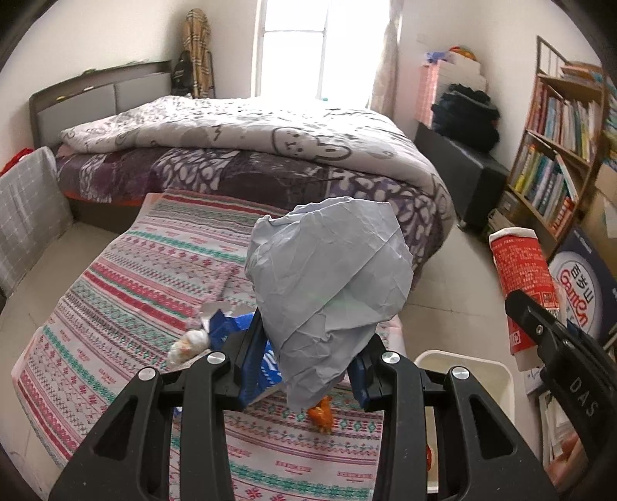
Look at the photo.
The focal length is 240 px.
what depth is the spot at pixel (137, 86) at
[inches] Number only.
49.4
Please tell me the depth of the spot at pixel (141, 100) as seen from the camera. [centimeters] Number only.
136.9
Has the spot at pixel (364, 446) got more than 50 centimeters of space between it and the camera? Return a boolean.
false
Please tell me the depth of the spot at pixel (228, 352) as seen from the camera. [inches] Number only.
3.2
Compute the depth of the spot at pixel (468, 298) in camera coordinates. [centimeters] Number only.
74.9
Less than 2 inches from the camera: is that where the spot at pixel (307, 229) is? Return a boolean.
false
